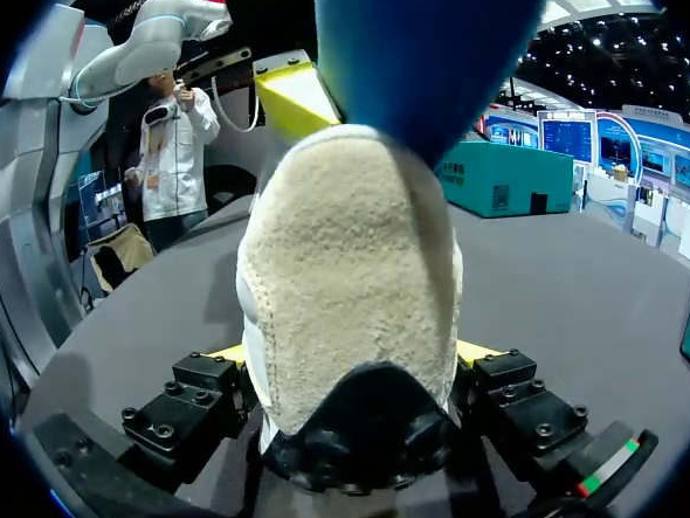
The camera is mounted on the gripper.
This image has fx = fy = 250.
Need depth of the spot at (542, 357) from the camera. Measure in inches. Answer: Close to 4.5 in.
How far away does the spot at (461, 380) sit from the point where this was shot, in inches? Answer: It's about 3.0 in away.
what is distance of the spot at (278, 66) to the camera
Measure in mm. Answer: The spot at (278, 66) sits about 61 mm away.
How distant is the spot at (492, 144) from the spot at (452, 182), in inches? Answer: About 6.3 in.
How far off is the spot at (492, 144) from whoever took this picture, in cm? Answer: It's roughly 33.9 cm from the lens.
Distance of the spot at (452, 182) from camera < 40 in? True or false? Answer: True
